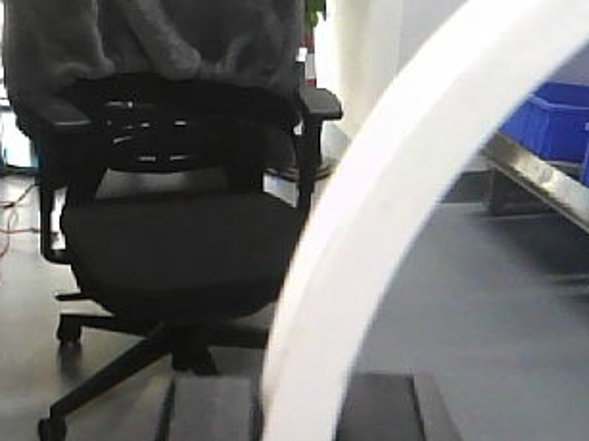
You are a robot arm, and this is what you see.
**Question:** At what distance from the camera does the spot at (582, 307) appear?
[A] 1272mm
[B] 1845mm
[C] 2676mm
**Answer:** [C]

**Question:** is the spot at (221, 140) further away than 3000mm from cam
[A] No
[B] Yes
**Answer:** [A]

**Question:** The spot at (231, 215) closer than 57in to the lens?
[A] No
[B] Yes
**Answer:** [A]

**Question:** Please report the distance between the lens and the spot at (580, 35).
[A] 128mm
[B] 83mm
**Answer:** [B]

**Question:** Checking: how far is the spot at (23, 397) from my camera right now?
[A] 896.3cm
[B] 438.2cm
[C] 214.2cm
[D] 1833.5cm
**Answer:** [C]

